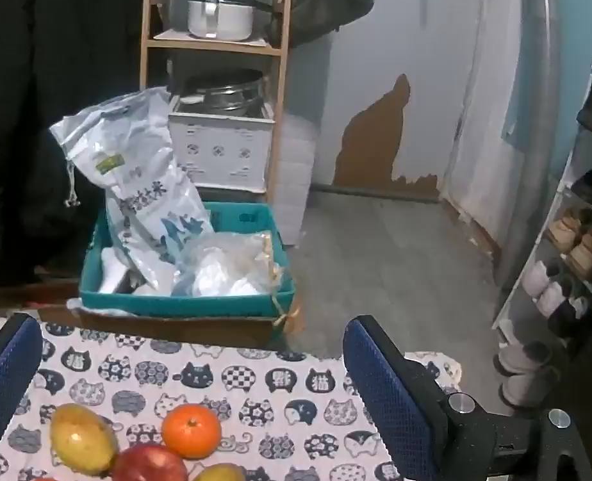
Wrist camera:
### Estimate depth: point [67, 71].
54.7 cm

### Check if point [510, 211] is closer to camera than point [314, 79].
nope

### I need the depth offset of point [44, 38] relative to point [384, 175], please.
-133.1 cm

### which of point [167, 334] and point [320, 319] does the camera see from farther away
point [320, 319]

